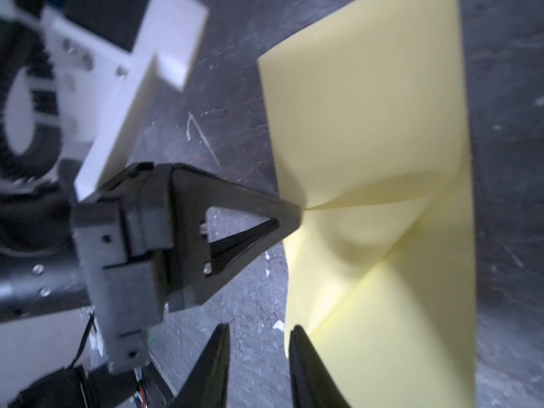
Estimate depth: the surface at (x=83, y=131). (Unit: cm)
8.8 cm.
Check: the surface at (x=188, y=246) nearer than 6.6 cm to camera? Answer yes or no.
No.
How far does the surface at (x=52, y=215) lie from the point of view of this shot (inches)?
3.7 in.
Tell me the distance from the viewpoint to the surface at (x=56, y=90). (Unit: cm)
8.3 cm.
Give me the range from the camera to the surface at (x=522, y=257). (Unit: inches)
3.7 in.
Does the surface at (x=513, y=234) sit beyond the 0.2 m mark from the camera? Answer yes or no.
No.
